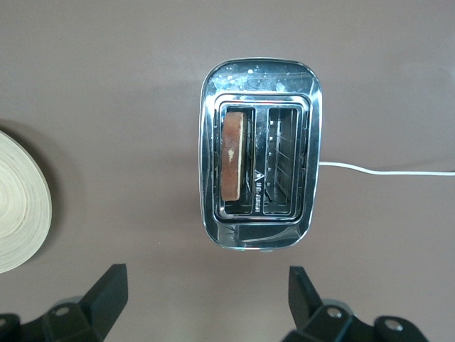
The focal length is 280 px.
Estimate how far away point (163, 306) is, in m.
0.602
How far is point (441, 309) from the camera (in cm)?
62.1
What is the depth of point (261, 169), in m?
0.357
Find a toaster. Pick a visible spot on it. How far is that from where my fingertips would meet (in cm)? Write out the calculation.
Where the fingertips would meet: pixel (211, 272), depth ≈ 16.4 cm
Toaster: pixel (259, 106), depth ≈ 33.8 cm
Forward = object depth - fingertip depth = 33.8 - 16.4 = 17.4 cm
Right of the fingertips ≈ 4.7 cm
Down from the fingertips ≈ -14.0 cm
Distance = √(forward² + right² + down²) = √(17.4² + 4.7² + (-14.0)²) = 22.8 cm
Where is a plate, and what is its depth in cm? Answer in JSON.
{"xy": [20, 203], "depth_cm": 53.2}
